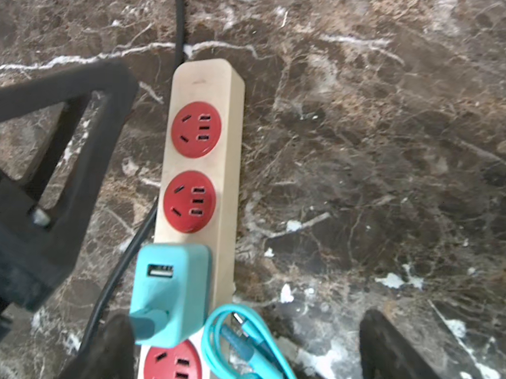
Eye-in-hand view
Should the robot move its gripper left or right to get away from the beige power strip seen at x=206, y=81?
=> right
With the gripper fixed, is moving the teal adapter seen at x=173, y=267 to the right what it would take to align them? Reply YES or NO.
=> YES
If you start at the teal adapter seen at x=173, y=267 and move toward the beige power strip seen at x=206, y=81 in the picture, do you go down or up?
=> up
would the teal adapter seen at x=173, y=267 travel farther from the camera or closer to it on its way to the beige power strip seen at x=206, y=81?
=> farther
